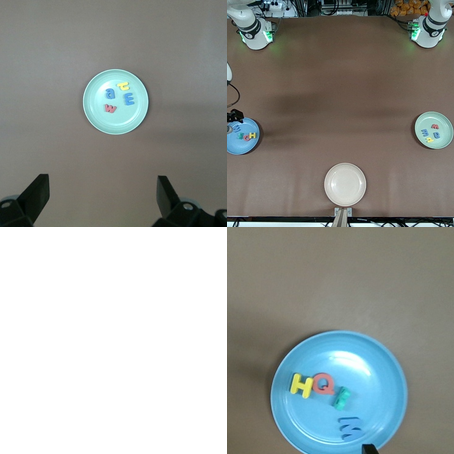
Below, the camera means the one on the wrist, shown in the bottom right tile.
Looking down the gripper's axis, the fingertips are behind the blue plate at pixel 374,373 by 0.20 m.
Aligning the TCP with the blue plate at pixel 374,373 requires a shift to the right.
